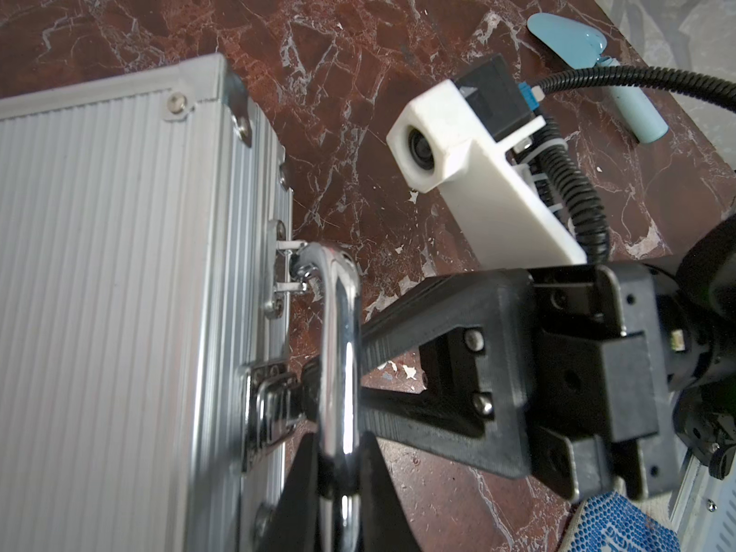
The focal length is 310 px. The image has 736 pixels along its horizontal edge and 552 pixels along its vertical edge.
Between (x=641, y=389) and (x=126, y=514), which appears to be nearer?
(x=126, y=514)

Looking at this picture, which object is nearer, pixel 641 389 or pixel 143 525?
pixel 143 525

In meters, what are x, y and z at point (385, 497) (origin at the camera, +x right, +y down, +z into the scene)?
(0.003, 0.046, 0.069)

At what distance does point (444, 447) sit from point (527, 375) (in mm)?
37

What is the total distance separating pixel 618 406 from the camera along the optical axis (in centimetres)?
9.4

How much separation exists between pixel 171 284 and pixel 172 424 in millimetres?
32

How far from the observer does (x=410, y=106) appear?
0.401 ft

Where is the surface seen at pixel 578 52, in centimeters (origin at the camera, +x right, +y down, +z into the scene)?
(23.3, -23.5, 37.1)

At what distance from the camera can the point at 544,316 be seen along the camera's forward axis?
11.8cm

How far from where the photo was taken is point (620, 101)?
0.389 m

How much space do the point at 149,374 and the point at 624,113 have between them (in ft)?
1.716

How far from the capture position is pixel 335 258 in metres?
0.091

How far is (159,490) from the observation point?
6.7 cm

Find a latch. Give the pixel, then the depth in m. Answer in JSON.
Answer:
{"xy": [270, 411], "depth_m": 0.090}

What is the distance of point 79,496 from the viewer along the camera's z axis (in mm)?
68

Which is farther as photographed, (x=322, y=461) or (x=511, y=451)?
(x=511, y=451)

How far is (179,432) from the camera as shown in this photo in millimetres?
69
